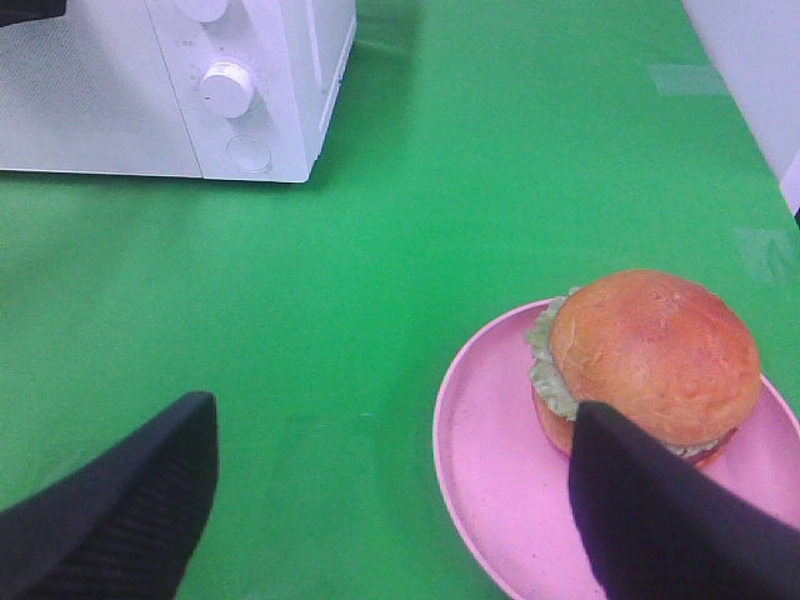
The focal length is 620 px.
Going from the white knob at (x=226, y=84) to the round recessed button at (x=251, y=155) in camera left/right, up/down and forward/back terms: 0.2 cm right, 3.7 cm down and 6.2 cm forward.
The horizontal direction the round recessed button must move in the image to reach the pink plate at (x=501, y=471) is right.
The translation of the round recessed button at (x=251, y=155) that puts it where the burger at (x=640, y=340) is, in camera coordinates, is 23.6 cm right, 12.8 cm down and 19.6 cm back.
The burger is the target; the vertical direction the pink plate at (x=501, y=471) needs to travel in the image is up.
